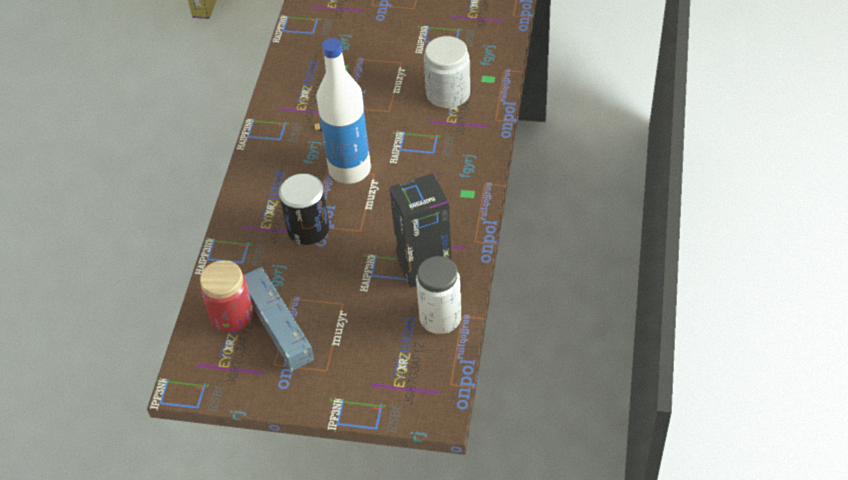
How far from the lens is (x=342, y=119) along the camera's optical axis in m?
2.110

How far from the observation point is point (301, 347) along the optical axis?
1.982 metres

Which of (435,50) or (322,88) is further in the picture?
(435,50)

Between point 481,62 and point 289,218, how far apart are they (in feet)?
1.795

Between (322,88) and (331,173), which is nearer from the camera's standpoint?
(322,88)

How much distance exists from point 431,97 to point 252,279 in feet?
1.692

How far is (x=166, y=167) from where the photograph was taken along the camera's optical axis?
3.178 meters

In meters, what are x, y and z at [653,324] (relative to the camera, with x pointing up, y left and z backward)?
(-0.137, -0.371, -2.029)

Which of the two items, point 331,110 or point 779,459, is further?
point 779,459

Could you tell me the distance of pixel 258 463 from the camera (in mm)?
2648

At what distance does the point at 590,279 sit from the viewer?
9.512 feet

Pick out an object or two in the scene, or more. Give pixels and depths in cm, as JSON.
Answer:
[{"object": "box", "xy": [278, 320], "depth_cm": 201.6}]

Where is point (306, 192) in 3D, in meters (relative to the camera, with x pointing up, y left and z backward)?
(0.079, 0.195, -2.087)

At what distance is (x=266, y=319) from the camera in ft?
6.621

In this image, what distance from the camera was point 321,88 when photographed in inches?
82.42

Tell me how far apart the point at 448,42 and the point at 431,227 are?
0.454m

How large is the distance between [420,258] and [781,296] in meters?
1.151

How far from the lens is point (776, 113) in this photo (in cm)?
318.9
